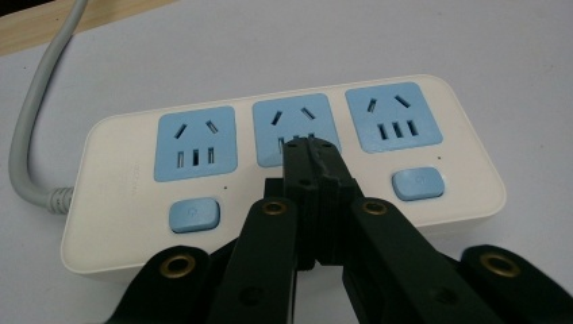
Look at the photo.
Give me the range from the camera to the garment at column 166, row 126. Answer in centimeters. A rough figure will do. The camera can't see the garment from here.
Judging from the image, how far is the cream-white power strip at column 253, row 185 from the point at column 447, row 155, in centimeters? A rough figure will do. Close to 8 centimeters.
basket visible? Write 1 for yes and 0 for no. 0
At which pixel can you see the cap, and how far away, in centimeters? I can't tell, because I don't see any cap.
